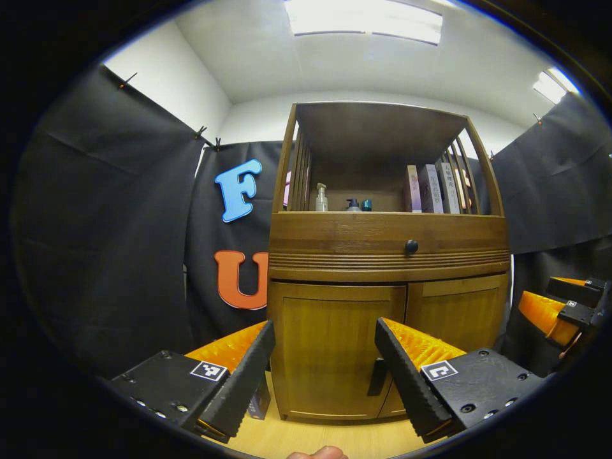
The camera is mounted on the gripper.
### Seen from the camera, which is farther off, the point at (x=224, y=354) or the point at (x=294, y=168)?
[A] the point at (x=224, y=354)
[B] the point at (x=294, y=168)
B

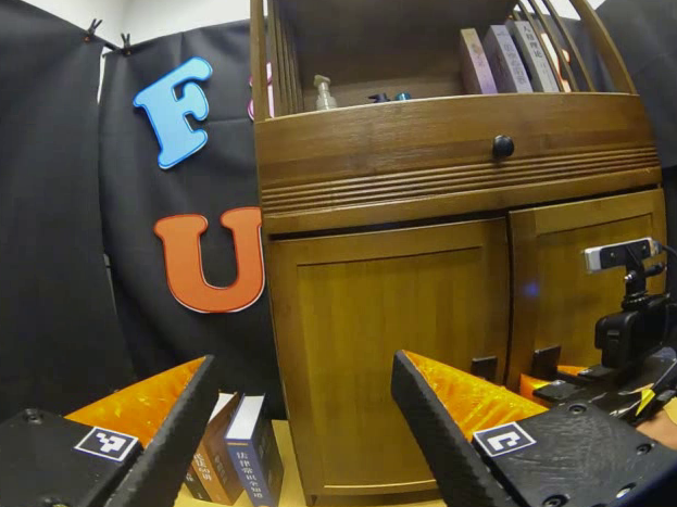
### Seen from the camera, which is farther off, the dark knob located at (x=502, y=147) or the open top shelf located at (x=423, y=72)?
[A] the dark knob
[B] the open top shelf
B

